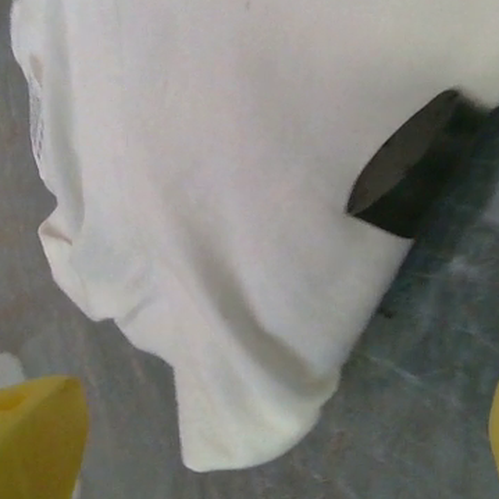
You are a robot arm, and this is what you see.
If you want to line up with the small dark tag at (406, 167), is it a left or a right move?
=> For the small dark tag at (406, 167), it's right.
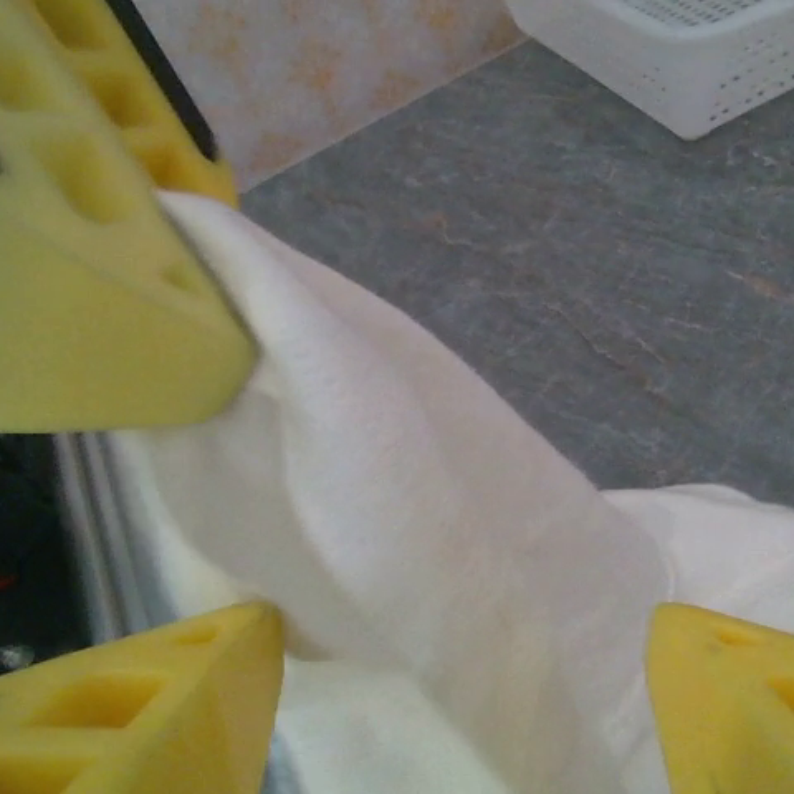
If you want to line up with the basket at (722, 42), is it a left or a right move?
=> For the basket at (722, 42), it's right.
